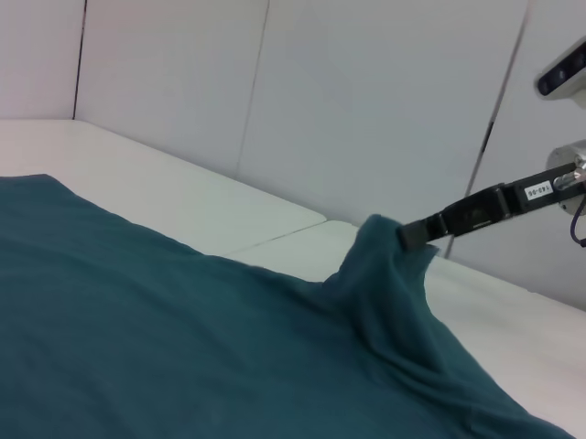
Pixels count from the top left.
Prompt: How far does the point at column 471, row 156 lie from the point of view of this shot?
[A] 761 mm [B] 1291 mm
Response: [A]

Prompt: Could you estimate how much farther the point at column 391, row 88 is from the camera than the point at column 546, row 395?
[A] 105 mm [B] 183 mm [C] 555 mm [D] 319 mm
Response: [D]

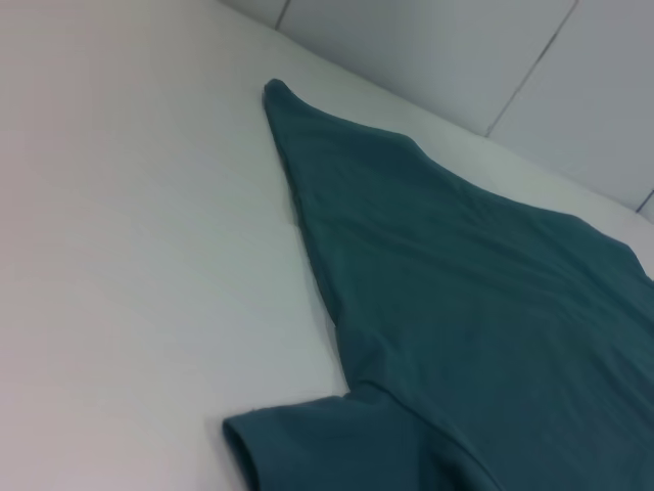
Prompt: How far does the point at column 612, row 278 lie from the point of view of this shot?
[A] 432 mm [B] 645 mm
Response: [B]

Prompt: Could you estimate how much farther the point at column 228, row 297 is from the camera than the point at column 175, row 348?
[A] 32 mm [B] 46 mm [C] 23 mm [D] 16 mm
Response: [B]

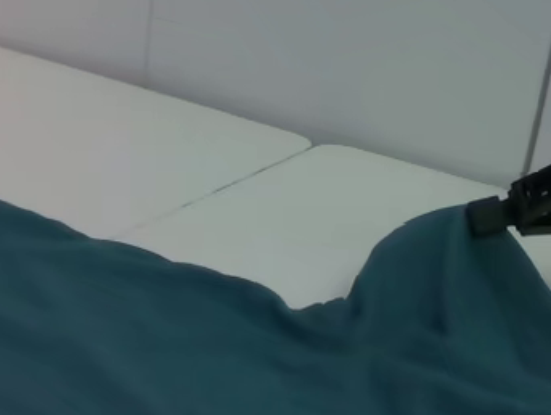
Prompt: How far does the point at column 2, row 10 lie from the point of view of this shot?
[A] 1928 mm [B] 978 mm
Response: [B]

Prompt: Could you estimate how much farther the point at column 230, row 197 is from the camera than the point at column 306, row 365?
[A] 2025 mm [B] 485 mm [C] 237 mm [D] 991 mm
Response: [C]

